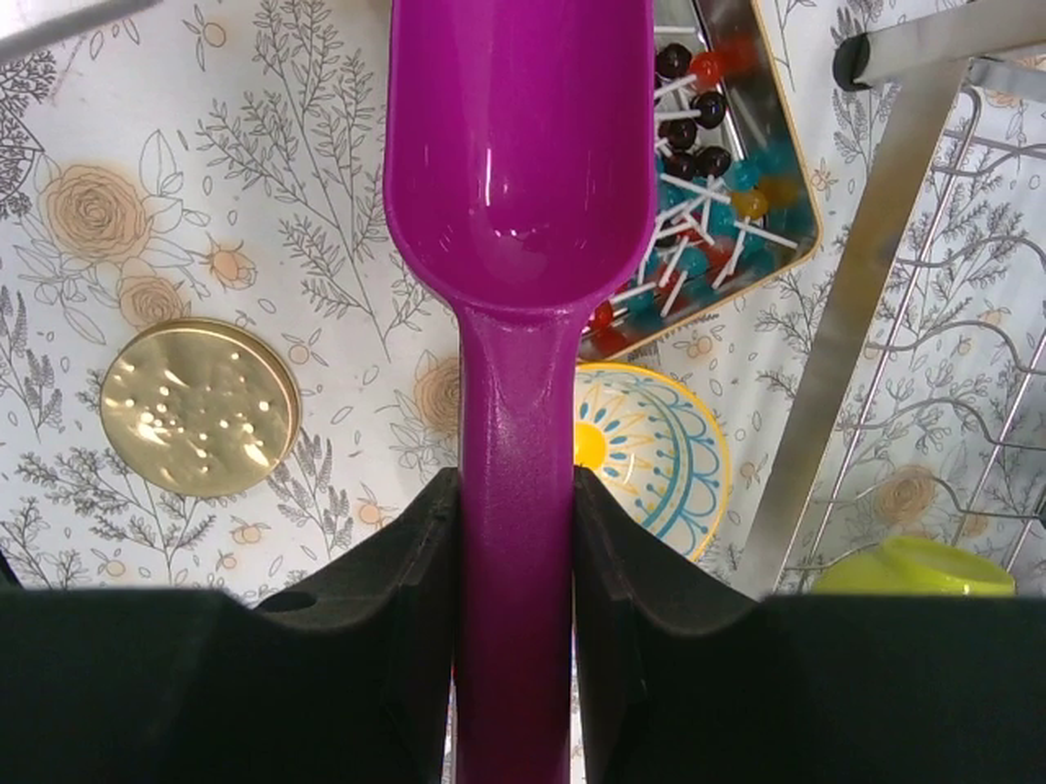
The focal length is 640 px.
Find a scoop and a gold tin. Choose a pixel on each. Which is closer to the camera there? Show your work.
Scoop: at (520, 147), depth ≈ 15.6 cm
Gold tin: at (201, 400), depth ≈ 28.6 cm
Compare the depths: 15.6 < 28.6
Closer: scoop
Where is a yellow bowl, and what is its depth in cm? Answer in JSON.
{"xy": [906, 564], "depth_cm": 28.1}
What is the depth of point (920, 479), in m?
0.367
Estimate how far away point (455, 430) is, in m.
0.319
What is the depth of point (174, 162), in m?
0.262
